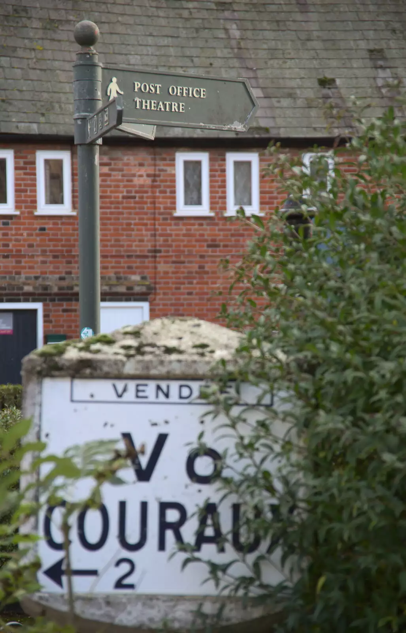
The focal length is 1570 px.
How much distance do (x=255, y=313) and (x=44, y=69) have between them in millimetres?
22081

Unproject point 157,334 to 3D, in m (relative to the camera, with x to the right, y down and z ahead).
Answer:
(-0.14, 0.06, 4.84)

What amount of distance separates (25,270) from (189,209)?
2.97m

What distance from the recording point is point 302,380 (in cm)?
393

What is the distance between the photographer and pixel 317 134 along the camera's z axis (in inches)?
1024

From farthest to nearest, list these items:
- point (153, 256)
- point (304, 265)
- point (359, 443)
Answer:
1. point (153, 256)
2. point (304, 265)
3. point (359, 443)

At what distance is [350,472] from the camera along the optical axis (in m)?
3.41

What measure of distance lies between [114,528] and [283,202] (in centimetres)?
130

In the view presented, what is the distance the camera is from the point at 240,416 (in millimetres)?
3984

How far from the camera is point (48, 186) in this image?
26.4 m

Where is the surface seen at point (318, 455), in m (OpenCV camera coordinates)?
(0.29, 0.35, 3.92)

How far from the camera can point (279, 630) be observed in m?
3.94

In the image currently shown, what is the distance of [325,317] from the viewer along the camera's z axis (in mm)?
3645

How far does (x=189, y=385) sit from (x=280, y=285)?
0.55m

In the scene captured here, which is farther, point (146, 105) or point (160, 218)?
point (160, 218)

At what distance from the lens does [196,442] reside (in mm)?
4285

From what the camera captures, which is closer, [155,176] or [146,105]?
[146,105]

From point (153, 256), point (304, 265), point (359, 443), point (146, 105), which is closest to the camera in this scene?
point (359, 443)

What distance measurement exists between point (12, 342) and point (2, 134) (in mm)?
3425

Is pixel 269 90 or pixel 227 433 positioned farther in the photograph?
pixel 269 90

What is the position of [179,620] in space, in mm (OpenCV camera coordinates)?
(-64, 834, 4305)

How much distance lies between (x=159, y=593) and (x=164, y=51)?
23.8m

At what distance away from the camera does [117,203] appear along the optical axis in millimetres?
26437
